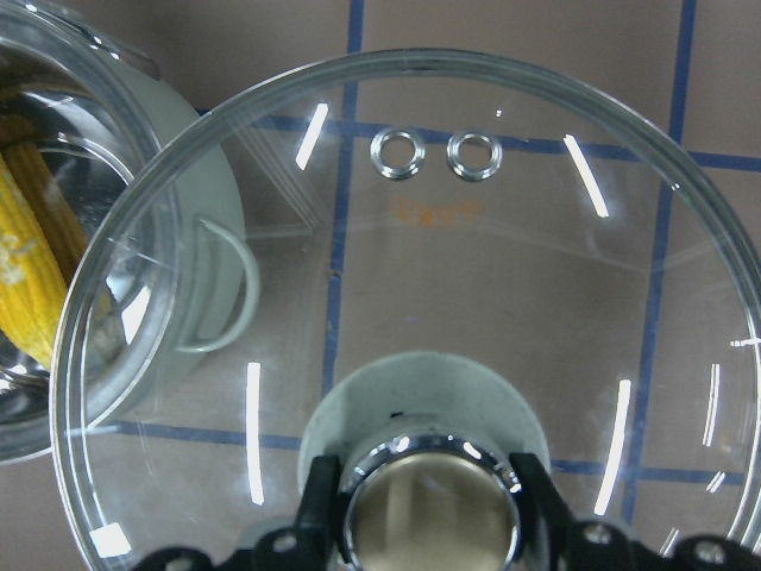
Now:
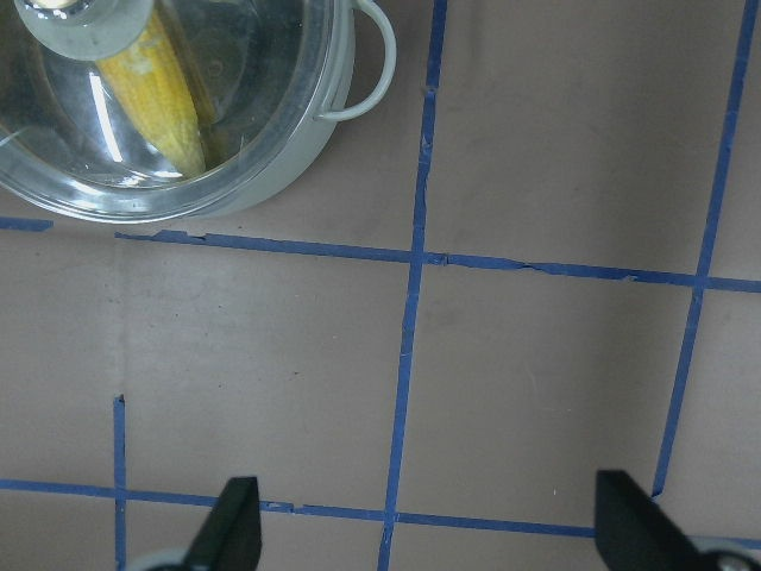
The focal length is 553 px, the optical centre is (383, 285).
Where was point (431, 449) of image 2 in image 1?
out of view
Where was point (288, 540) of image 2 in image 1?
out of view
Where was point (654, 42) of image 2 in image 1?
[567, 226]
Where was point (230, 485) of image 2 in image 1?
on the gripper
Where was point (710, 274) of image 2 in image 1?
[641, 463]
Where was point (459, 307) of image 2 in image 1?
hidden
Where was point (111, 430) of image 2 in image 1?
out of view
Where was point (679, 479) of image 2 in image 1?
out of view
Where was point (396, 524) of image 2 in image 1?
out of view
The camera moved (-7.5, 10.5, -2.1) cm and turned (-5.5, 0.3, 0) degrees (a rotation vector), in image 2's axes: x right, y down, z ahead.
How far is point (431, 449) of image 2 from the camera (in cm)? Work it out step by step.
Match in image 1: out of view, so can't triangulate
Estimated depth: about 49.0 cm
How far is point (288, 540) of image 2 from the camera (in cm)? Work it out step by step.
Match in image 1: out of view, so can't triangulate
Estimated depth: about 50.9 cm
